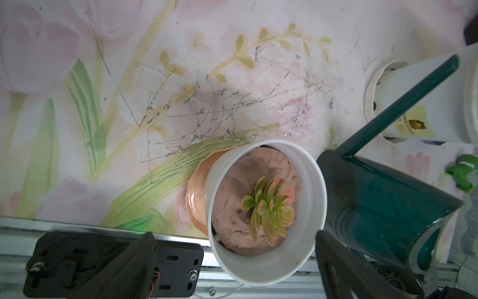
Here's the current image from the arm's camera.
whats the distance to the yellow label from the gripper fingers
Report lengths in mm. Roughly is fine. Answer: 382
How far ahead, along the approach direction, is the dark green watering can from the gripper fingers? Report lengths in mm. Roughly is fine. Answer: 100
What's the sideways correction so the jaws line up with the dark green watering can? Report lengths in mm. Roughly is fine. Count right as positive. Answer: 206
